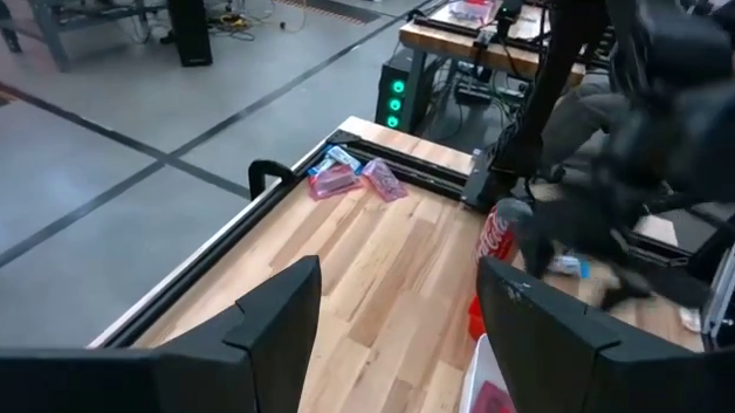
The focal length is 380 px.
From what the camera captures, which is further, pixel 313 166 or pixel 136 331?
pixel 313 166

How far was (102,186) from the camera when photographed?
1.978 metres

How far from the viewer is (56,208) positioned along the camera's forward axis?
5.999 feet

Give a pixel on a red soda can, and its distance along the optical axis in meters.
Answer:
[505, 231], 0.567 meters

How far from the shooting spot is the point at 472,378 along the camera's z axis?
0.465 metres

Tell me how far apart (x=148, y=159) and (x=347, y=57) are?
7.228 feet

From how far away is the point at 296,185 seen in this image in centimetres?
75.7

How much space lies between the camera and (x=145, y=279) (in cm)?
157.0

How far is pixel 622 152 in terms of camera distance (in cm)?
30.5

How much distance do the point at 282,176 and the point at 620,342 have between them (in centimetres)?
70.8

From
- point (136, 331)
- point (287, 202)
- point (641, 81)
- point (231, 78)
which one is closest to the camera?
point (641, 81)

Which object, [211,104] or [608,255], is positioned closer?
[608,255]

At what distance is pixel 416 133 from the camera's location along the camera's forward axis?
239.7 cm

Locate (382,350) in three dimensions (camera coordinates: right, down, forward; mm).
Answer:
(20, 196, 514)

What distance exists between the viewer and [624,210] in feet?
1.002

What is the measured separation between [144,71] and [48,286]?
7.024 ft

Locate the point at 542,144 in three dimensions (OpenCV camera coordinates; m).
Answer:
(0.298, -0.106, 0.643)

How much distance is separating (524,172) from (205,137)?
2221 mm
